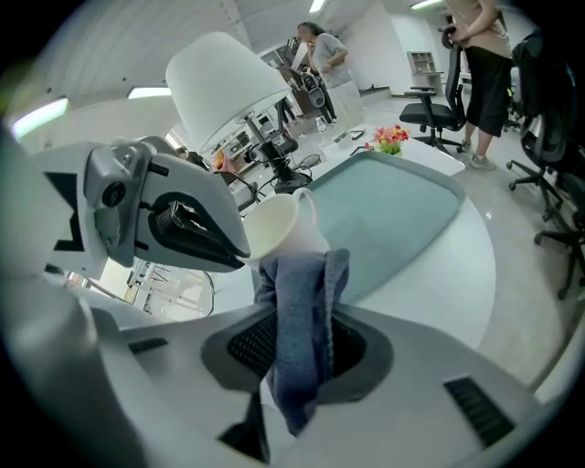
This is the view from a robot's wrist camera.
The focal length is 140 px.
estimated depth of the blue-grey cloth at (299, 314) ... 7.6 cm
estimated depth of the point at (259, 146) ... 26.1 cm
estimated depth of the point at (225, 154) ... 290.2 cm
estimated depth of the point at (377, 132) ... 44.7 cm
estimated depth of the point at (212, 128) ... 15.1 cm
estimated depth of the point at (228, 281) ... 24.5 cm
